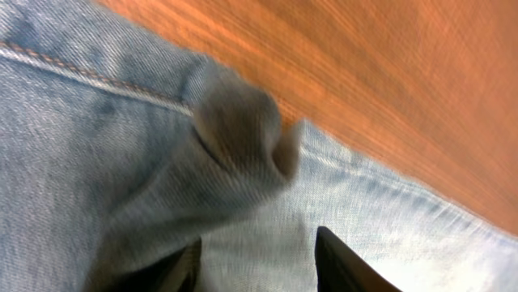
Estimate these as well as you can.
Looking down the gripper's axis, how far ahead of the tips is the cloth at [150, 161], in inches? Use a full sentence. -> For the fingertips to be even with the cloth at [150, 161], the arm must advance 0.3 inches.
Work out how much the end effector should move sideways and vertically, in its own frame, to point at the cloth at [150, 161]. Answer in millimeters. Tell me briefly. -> Shift 37 millimeters to the left and 28 millimeters up.
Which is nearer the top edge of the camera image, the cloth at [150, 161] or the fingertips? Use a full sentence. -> The cloth at [150, 161] is closer to the top edge than the fingertips.
